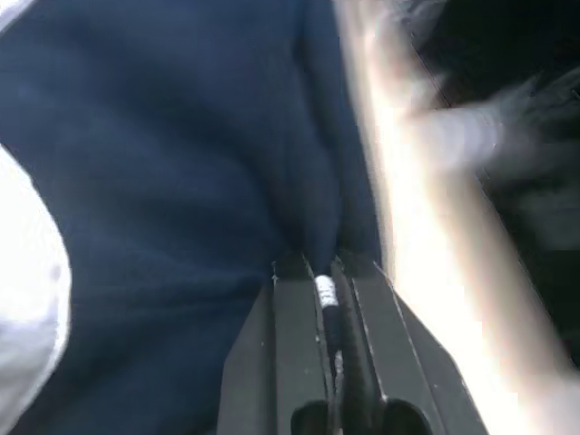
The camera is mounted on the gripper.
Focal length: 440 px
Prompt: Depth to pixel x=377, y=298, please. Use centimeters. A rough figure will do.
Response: 7

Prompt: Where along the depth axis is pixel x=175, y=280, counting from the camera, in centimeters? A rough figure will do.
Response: 9

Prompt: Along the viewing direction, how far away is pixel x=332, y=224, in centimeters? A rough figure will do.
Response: 9

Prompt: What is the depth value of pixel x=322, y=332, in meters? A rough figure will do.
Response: 0.07

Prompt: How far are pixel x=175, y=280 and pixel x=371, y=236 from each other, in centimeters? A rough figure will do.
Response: 4

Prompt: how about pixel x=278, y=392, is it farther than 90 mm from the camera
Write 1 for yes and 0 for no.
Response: 0

